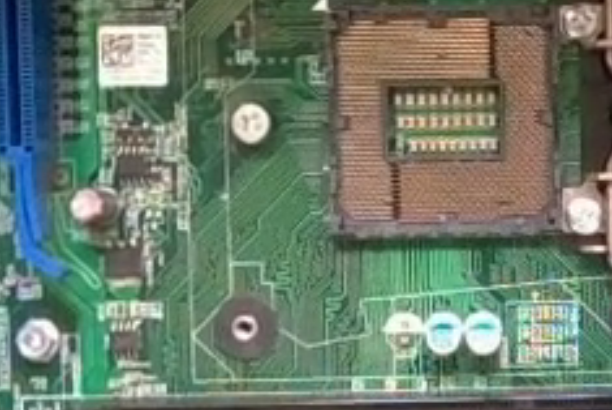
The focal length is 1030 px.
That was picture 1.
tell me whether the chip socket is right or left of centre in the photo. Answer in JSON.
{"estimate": "right"}
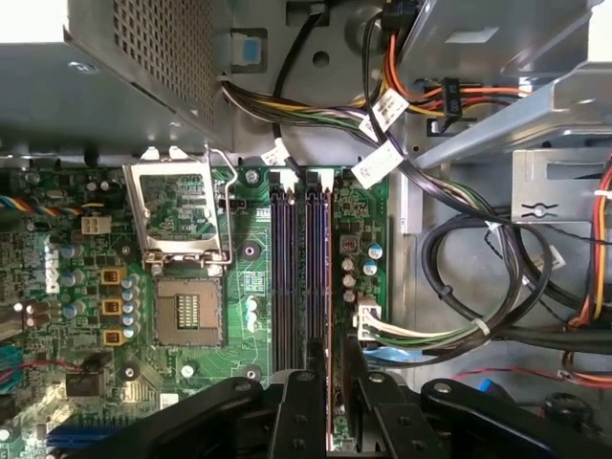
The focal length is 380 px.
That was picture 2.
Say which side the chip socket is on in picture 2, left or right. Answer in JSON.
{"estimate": "left"}
